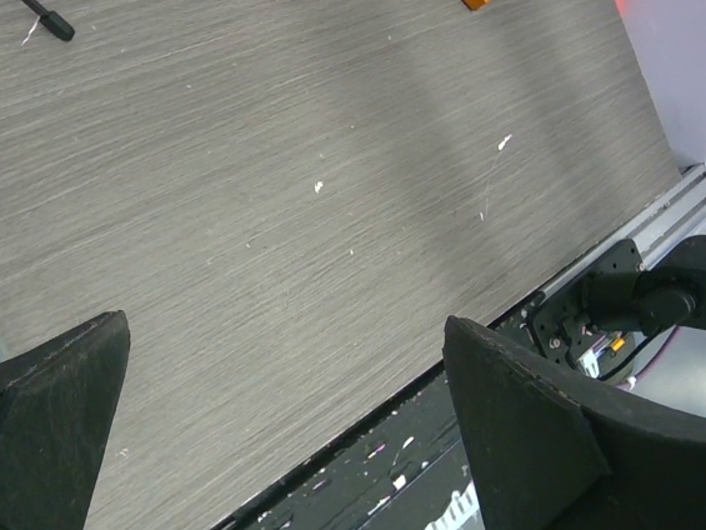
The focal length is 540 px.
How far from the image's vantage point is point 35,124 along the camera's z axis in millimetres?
344

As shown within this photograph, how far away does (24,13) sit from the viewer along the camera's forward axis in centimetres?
34.5

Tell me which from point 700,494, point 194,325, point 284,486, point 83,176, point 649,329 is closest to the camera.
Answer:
point 700,494

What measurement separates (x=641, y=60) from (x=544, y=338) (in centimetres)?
43.3

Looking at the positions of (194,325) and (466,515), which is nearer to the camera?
(194,325)

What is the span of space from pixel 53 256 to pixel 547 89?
1.783ft

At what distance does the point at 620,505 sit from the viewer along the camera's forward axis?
0.074 m

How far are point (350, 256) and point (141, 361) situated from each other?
0.632ft

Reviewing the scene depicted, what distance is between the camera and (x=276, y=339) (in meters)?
0.425

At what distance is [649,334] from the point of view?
0.551 meters

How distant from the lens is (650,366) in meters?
0.657

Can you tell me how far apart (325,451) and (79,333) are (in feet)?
1.188

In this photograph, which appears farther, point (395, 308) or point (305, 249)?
point (395, 308)

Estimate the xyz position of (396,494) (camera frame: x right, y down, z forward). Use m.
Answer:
(0.036, 0.195, 0.468)

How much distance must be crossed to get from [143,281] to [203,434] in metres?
0.120

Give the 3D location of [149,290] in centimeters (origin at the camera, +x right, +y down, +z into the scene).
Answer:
(-14.7, 1.9, 37.6)

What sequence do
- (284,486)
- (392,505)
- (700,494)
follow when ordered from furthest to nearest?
(392,505) > (284,486) > (700,494)

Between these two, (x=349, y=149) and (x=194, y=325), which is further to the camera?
(x=349, y=149)

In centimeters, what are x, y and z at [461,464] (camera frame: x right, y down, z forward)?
(9.7, 18.1, 50.5)

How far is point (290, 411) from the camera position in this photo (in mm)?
426

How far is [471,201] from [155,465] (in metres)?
0.374

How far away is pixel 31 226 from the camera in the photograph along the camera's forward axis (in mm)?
338

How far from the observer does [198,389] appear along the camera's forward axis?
0.388 metres
